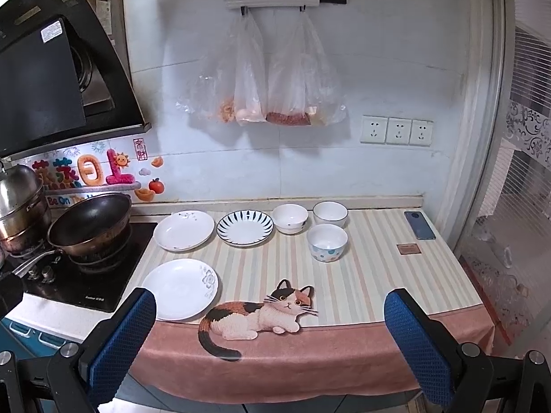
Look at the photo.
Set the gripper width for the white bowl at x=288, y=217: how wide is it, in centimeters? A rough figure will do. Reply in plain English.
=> A grasp on the white bowl at x=288, y=217 requires a jaw opening of about 12 cm.
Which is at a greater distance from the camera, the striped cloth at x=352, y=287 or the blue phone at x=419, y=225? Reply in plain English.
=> Between the striped cloth at x=352, y=287 and the blue phone at x=419, y=225, the more distant from the lens is the blue phone.
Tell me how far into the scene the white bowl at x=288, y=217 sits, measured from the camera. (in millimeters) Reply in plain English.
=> The z-distance from the camera to the white bowl at x=288, y=217 is 948 mm.
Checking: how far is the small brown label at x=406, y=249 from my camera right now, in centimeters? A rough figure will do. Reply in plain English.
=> The z-distance from the camera to the small brown label at x=406, y=249 is 82 cm.
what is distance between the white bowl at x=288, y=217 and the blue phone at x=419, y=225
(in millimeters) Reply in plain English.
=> The white bowl at x=288, y=217 and the blue phone at x=419, y=225 sit about 489 mm from each other.
